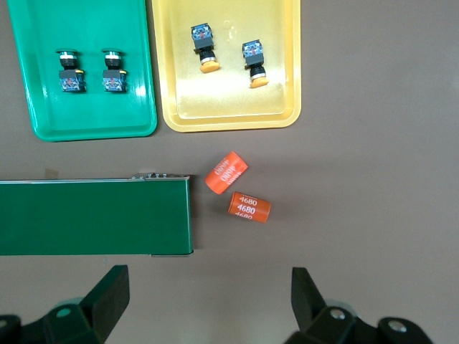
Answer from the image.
(1) wrist camera: gripper needs up or down to point at the yellow tray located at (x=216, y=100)?
(A) up (B) down
Solution: (A)
(2) Tell me the along-axis distance from the gripper's tips to the yellow tray.
(A) 198 millimetres (B) 285 millimetres (C) 138 millimetres (D) 409 millimetres
Solution: (D)
